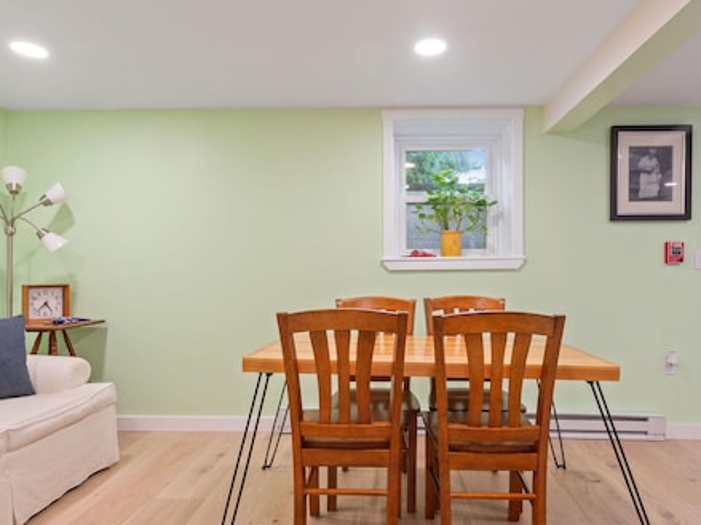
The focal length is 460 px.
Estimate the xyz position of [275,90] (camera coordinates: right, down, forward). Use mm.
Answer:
(-444, -1039, 2874)

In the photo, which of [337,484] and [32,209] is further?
[32,209]

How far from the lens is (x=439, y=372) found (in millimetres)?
1458

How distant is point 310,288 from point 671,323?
95.2 inches

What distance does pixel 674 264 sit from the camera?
287cm

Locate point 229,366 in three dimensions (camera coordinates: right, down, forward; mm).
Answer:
(-819, 716, 3147)

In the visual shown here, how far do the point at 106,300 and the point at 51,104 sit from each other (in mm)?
1330

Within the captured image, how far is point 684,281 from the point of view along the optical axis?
9.37ft

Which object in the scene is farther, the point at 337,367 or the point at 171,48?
the point at 171,48

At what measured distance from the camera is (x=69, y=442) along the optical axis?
2.24 metres

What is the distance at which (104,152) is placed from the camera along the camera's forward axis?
10.8 feet

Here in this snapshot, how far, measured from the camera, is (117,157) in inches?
129

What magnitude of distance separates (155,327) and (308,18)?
2216 mm

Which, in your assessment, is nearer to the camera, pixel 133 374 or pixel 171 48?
pixel 171 48

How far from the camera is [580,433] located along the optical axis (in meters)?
2.82

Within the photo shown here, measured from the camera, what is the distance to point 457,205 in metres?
3.11

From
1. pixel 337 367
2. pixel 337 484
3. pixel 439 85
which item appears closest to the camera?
pixel 337 367

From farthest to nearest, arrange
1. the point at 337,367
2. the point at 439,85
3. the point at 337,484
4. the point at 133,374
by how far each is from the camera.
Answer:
the point at 133,374
the point at 439,85
the point at 337,484
the point at 337,367

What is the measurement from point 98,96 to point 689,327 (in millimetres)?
4075

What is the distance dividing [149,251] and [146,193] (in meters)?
0.39

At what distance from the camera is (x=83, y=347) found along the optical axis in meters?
3.26

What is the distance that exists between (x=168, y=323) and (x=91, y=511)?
1341mm

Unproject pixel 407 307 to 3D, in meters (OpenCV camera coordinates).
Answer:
(0.32, 0.25, 2.44)
